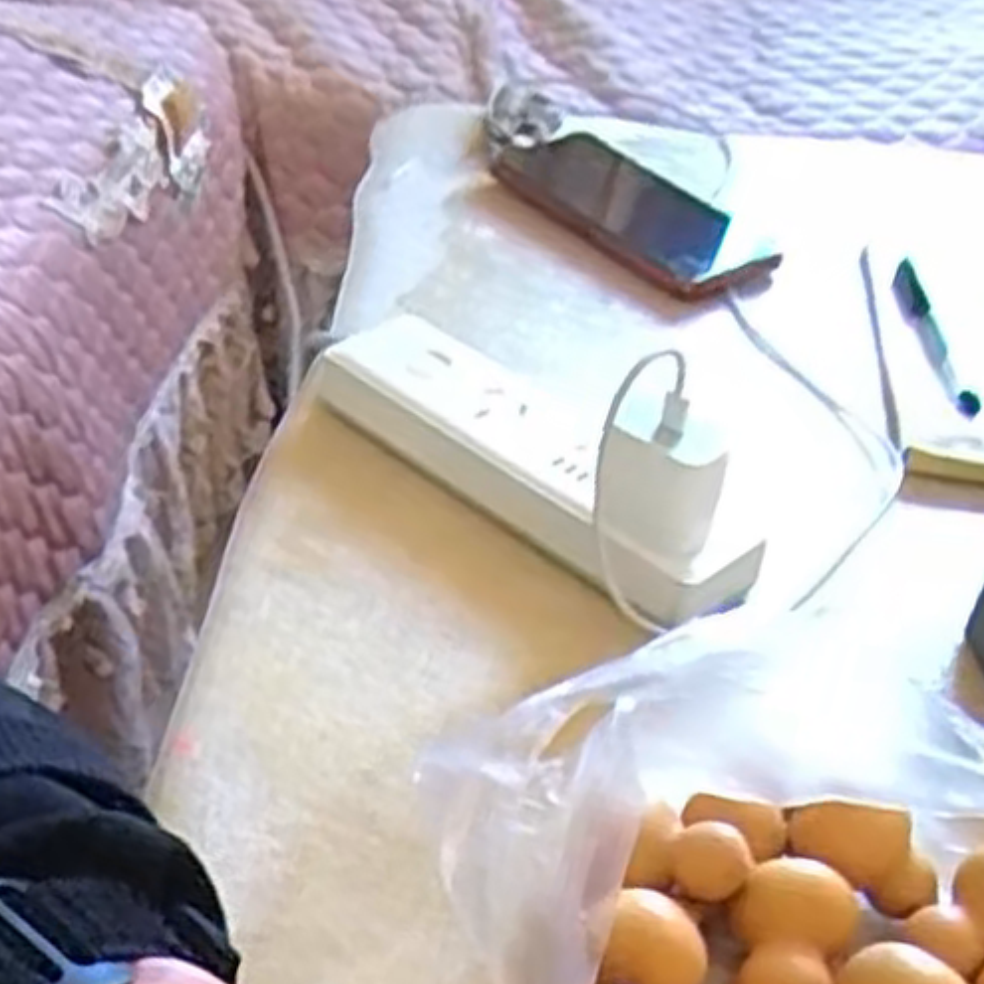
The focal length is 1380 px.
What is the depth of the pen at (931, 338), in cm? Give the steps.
Edge pixels: (897, 265), (971, 418)
True span across the view ≈ 8.7 cm
Apparent span = sqrt((971 - 897)^2 + (418 - 265)^2) = 170 px
Depth = focal length * true span / apparent span = 1380 * 8.7 / 170 = 70.6 cm
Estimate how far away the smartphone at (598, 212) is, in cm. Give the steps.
Edge pixels: (507, 143), (733, 275)
True span across the view ≈ 14.4 cm
Apparent span = sqrt((733 - 507)^2 + (275 - 143)^2) = 262 px
Depth = focal length * true span / apparent span = 1380 * 14.4 / 262 = 75.8 cm
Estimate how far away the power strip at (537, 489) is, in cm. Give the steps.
Edge pixels: (343, 339), (740, 601)
True span across the view ≈ 19.2 cm
Apparent span = sqrt((740 - 343)^2 + (601 - 339)^2) = 476 px
Depth = focal length * true span / apparent span = 1380 * 19.2 / 476 = 55.7 cm
